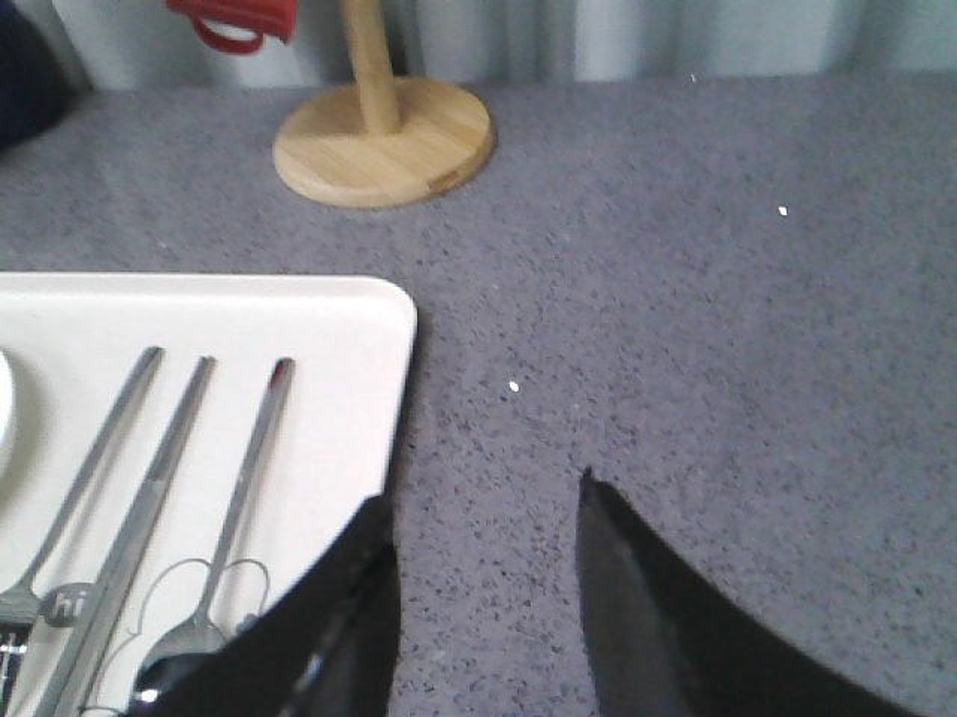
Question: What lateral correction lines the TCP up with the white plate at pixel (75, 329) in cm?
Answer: Left 21.7 cm

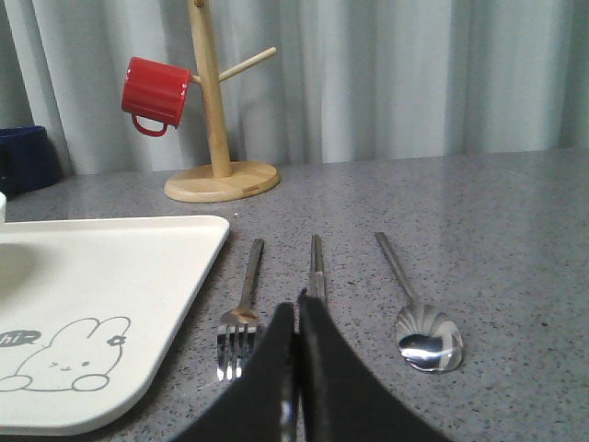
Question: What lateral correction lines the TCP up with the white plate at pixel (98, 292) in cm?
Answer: Left 15.3 cm

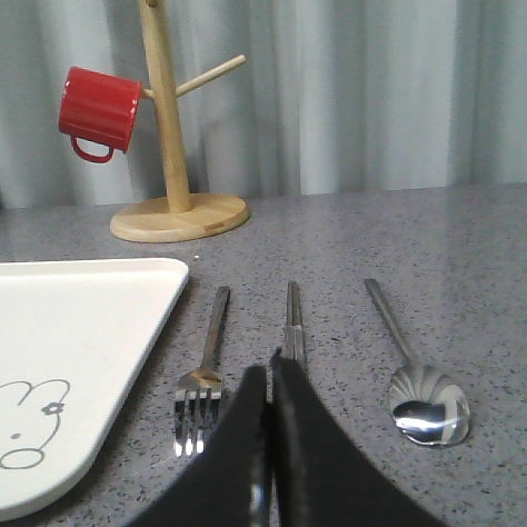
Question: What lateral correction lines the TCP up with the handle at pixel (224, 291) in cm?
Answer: Left 3.5 cm

